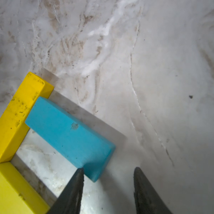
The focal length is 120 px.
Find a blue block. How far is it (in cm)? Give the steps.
Position in the image: (70, 137)
Endpoints: (58, 151), (80, 121)
Apparent size = √((80 - 58)² + (151 - 121)²) = 37 px
True size ≈ 3.1 cm
Depth = focal length × true size / apparent size = 120 × 3.1 / 37 = 10.1 cm
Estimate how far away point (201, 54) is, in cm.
10.4
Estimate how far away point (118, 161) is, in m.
0.104
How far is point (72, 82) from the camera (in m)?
0.132
